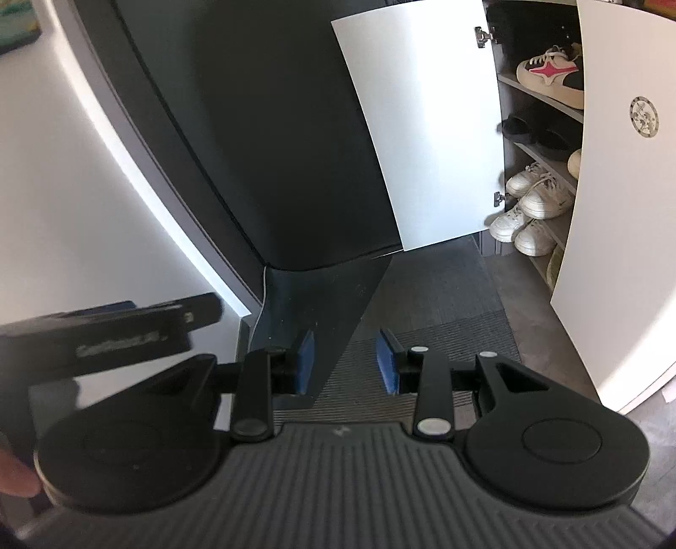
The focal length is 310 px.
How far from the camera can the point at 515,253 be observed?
40.98 inches

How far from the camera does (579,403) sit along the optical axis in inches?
2.20

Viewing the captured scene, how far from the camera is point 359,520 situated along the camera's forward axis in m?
0.037

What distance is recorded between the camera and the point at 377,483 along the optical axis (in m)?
0.045

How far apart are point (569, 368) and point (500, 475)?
1.024 meters

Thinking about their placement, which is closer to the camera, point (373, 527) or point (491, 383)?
point (373, 527)

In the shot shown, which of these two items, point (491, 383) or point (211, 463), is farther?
point (491, 383)

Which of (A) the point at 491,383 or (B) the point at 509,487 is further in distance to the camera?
(A) the point at 491,383

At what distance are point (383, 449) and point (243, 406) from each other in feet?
0.115

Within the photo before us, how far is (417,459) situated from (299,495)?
0.073 feet

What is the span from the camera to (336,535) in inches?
1.35

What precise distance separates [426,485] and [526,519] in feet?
0.061

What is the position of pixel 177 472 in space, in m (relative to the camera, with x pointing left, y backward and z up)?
(0.030, -0.043, -0.034)

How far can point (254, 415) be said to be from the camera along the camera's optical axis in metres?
0.065

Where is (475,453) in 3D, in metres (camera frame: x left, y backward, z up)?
(-0.025, -0.049, -0.033)

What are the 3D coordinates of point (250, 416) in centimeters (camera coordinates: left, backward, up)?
(2.1, -6.5, -3.1)

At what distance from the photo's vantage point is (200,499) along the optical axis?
3.8cm

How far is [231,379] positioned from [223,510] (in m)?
0.056

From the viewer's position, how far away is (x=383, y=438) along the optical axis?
0.057 meters

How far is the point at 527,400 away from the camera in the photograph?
0.062 meters

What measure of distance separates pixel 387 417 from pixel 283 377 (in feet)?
2.973
